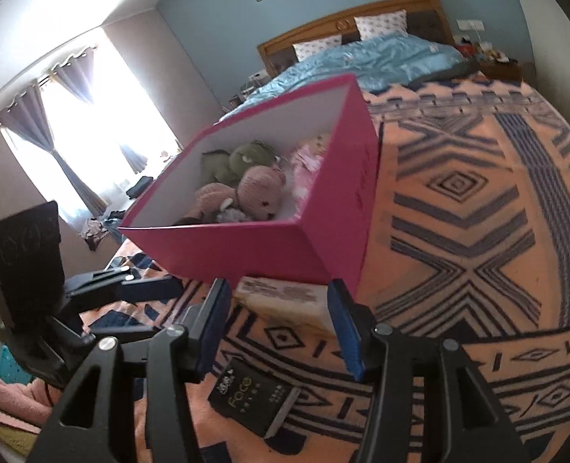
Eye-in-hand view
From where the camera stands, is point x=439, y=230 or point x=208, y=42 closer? Point x=439, y=230.
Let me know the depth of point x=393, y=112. 0.336 meters.
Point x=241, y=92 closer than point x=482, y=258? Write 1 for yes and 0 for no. 0
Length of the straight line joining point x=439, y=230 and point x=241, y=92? 2.541 meters.
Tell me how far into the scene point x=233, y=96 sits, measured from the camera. 2.337 meters.
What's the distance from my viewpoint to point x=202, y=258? 0.204 meters.
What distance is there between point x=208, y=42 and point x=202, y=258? 2.763 meters.
